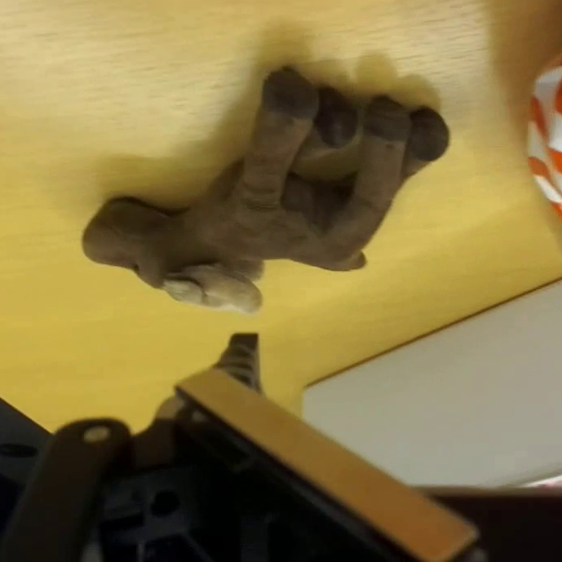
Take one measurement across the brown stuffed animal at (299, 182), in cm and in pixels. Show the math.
True size: about 19.0 cm
Opposite edges: (162, 291), (401, 103)
Size in pixels = sqrt((401 - 162)^2 + (291 - 103)^2) = 304 px
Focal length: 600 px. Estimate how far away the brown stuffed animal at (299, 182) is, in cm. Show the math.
Depth = focal length * true size / size in pixels = 600 * 19.0 / 304 = 37.5 cm
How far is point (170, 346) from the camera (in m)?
0.574
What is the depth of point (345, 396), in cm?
60.8
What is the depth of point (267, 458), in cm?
9.0
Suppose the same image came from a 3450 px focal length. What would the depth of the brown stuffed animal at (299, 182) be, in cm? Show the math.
Depth = focal length * true size / size in pixels = 3450 * 19.0 / 304 = 215.6 cm
